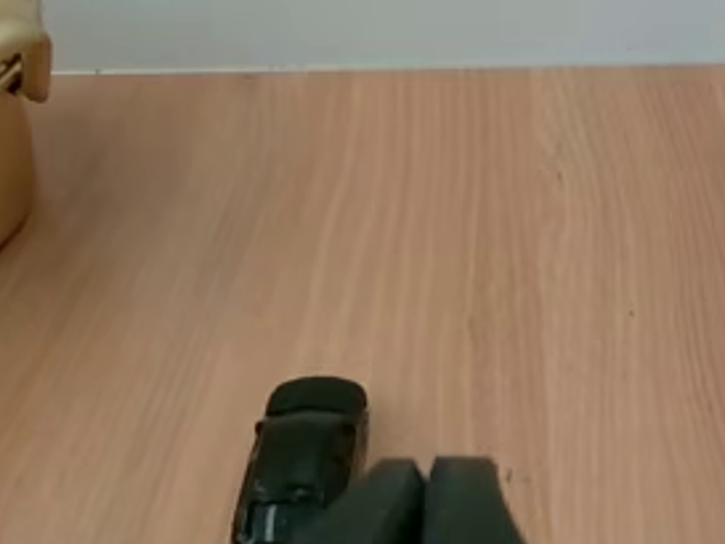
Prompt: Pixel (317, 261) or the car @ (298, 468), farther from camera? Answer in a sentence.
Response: Of the two, pixel (317, 261) and the car @ (298, 468), the farther is pixel (317, 261).

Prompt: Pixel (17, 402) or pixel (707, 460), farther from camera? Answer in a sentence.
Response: Of the two, pixel (17, 402) and pixel (707, 460), the farther is pixel (17, 402).

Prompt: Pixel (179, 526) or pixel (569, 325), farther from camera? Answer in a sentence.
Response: Of the two, pixel (179, 526) and pixel (569, 325), the farther is pixel (569, 325).

